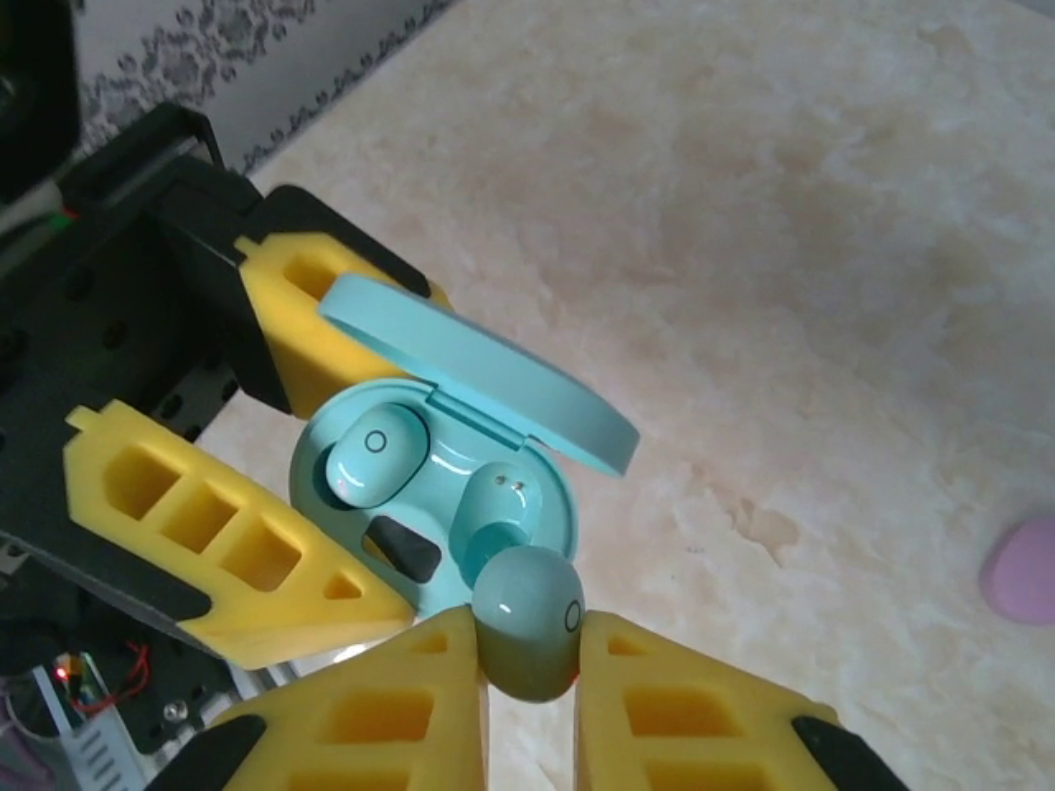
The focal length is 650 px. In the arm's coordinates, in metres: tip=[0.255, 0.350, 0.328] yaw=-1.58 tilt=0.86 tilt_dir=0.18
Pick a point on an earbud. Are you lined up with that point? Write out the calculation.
Earbud: pixel (379, 454)
Going straight down, the gripper lands at: (532, 647)
Offset right in the image ~ -0.030 m
Offset up in the image ~ 0.035 m
Image right, in the arm's axes = (cos(yaw), sin(yaw)) = (cos(-1.58), sin(-1.58)) = (-0.009, -1.000)
Image up, in the arm's axes = (-sin(yaw), cos(yaw)) = (1.000, -0.009)
Move = offset right * image right + offset up * image up = -0.030 * (-0.009, -1.000) + 0.035 * (1.000, -0.009) = (0.035, 0.030) m
New position = tip + move = (0.255, 0.350) + (0.035, 0.030) = (0.290, 0.380) m
Length of the move = sqrt(0.035**2 + 0.030**2) = 0.046 m
Lined up (within 0.02 m)? 0.046 >= 0.02, so no
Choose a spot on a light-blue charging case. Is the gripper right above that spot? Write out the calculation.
Light-blue charging case: pixel (492, 404)
Going straight down, the gripper lands at: (532, 647)
Offset right in the image ~ -0.005 m
Offset up in the image ~ 0.036 m
Image right, in the arm's axes = (cos(yaw), sin(yaw)) = (cos(-1.58), sin(-1.58)) = (-0.009, -1.000)
Image up, in the arm's axes = (-sin(yaw), cos(yaw)) = (1.000, -0.009)
Move = offset right * image right + offset up * image up = -0.005 * (-0.009, -1.000) + 0.036 * (1.000, -0.009) = (0.036, 0.005) m
New position = tip + move = (0.255, 0.350) + (0.036, 0.005) = (0.291, 0.355) m
Length of the move = sqrt(0.036**2 + 0.005**2) = 0.036 m
Lined up (within 0.02 m)? 0.036 >= 0.02, so no
